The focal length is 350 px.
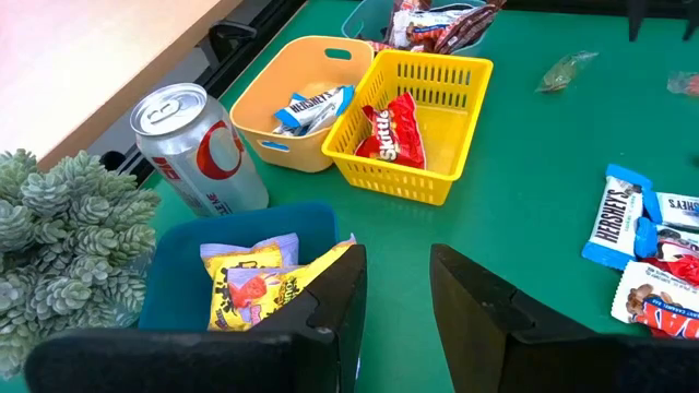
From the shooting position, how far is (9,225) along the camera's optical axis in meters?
0.187

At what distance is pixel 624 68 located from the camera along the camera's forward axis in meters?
0.382

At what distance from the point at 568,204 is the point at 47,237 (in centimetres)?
37.3

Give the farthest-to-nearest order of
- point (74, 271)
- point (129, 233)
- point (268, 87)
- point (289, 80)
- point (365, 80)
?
point (289, 80), point (268, 87), point (365, 80), point (129, 233), point (74, 271)

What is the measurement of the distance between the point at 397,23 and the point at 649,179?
0.285 metres

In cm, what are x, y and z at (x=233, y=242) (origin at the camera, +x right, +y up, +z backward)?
(-9.0, -3.2, -26.6)

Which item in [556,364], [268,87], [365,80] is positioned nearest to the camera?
[556,364]

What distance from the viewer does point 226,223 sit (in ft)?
0.833

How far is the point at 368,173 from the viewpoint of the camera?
0.298 metres

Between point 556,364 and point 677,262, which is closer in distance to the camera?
point 556,364

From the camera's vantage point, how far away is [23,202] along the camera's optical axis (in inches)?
7.82

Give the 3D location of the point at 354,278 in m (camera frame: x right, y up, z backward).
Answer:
(0.000, -0.018, -0.079)

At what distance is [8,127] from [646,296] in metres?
0.664

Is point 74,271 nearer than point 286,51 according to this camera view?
Yes

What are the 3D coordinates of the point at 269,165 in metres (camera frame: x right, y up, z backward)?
(-0.086, 0.036, -0.366)

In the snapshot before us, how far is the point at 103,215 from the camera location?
0.222 metres

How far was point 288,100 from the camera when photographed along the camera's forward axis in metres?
0.405

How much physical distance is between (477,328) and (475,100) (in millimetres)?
284

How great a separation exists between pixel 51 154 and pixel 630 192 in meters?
0.573

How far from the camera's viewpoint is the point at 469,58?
33.4 cm

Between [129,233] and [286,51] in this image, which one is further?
[286,51]

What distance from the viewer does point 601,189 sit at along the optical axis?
0.298m

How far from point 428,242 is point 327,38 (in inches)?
9.90
